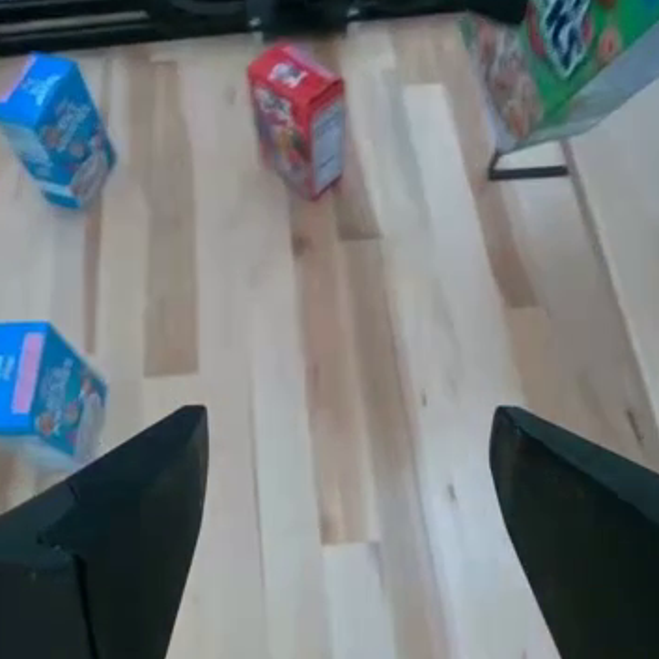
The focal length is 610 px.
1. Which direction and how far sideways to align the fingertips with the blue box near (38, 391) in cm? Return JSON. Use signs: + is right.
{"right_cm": -17.9}
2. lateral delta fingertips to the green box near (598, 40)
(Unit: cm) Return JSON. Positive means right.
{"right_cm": 9.3}
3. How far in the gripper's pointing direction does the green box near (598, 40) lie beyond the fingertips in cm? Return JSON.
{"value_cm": 13.4}
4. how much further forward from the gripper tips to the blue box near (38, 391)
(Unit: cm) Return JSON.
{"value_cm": 25.3}
